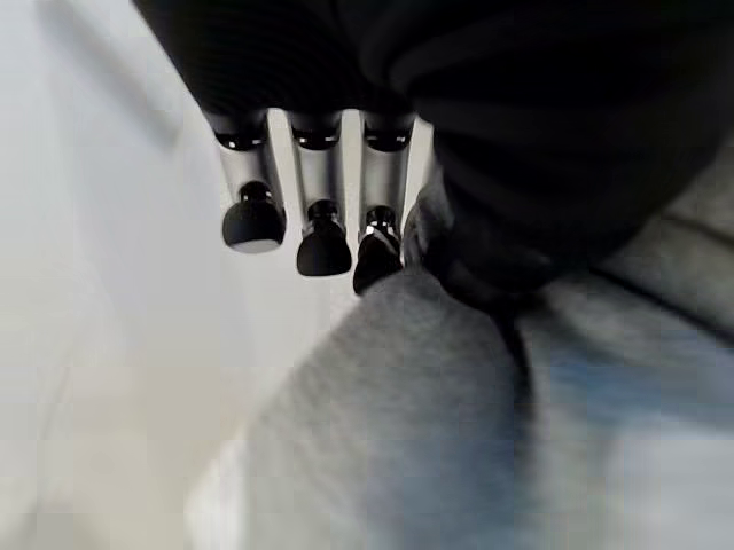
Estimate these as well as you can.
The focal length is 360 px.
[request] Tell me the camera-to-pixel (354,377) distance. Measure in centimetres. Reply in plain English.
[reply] Close to 8.1 cm.
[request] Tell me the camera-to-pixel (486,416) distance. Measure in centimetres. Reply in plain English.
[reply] Close to 9.9 cm.
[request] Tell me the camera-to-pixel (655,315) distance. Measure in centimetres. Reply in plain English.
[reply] Close to 10.7 cm.
